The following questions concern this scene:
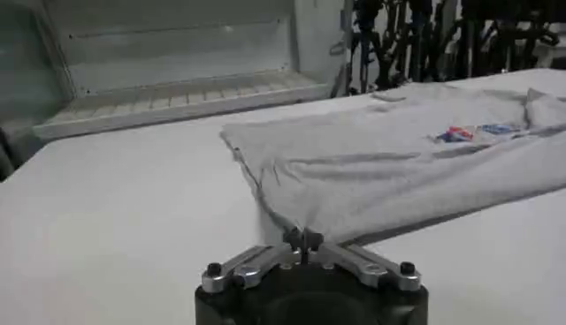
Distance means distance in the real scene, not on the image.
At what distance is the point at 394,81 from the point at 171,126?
1040 millimetres

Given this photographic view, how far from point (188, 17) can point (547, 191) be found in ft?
4.025

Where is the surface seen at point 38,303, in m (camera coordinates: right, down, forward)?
(-0.178, 0.099, 0.210)

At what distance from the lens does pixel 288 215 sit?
271mm

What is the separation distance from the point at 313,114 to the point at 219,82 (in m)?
0.764

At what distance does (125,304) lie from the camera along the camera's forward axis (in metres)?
0.204

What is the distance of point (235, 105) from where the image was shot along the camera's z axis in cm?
96.7

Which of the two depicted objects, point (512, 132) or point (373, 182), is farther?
point (512, 132)

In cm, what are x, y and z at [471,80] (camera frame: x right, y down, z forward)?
(46.8, -21.3, 72.0)

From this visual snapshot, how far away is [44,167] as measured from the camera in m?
0.416

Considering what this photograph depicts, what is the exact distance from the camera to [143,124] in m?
0.948

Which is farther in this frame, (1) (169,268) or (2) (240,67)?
(2) (240,67)

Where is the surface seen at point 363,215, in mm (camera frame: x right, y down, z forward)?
(71, 45, 262)

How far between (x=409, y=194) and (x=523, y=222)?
9.2cm

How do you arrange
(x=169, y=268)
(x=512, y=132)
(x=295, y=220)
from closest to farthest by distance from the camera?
1. (x=169, y=268)
2. (x=295, y=220)
3. (x=512, y=132)

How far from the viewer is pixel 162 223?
0.285 metres

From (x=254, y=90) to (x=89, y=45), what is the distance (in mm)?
643

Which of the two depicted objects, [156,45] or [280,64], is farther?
[280,64]

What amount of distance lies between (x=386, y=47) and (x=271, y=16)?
500 millimetres

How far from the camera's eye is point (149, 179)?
1.202ft

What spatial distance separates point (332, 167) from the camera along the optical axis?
0.344 metres

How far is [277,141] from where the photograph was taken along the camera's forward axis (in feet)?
1.401

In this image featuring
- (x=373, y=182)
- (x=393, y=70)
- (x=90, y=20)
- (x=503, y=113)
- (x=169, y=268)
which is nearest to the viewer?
(x=169, y=268)
